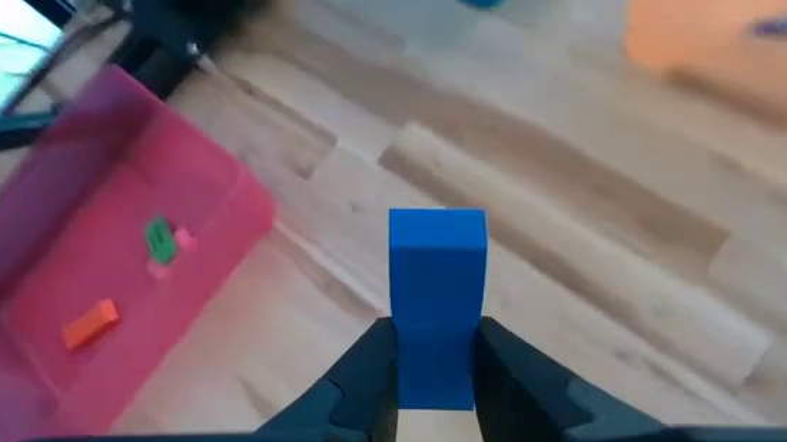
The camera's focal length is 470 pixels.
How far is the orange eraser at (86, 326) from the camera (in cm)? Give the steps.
Real size ≈ 5.4 cm
Edges: (65, 342), (115, 307)
Size in the image = sqrt((115 - 65)^2 + (342 - 307)^2) = 61 px
Distance = focal length * real size / size in the image = 470 * 5.4 / 61 = 41.6 cm
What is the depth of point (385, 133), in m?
0.372
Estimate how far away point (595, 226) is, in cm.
31.2
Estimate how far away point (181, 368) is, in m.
0.365
